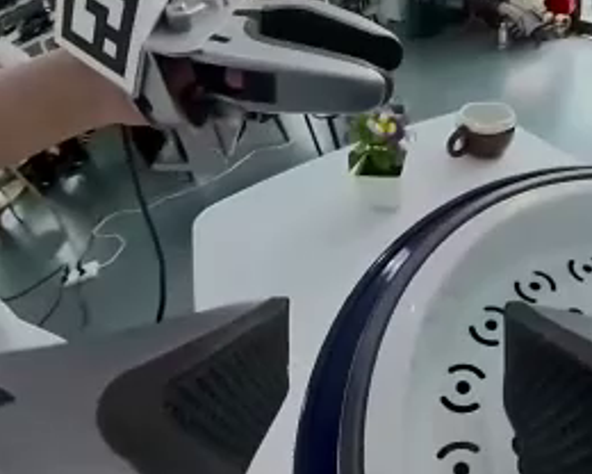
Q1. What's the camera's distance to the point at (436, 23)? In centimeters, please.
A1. The point at (436, 23) sits about 311.2 cm away.

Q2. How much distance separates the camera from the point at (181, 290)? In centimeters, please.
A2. I'd say 162.2 cm.

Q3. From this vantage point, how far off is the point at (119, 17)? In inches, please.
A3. I'd say 5.9 in.

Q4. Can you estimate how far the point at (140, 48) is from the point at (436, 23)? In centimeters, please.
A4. It comes to 404.2 cm.

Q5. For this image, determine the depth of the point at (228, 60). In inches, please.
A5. Its depth is about 6.3 in.

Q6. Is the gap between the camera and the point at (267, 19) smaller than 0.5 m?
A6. Yes

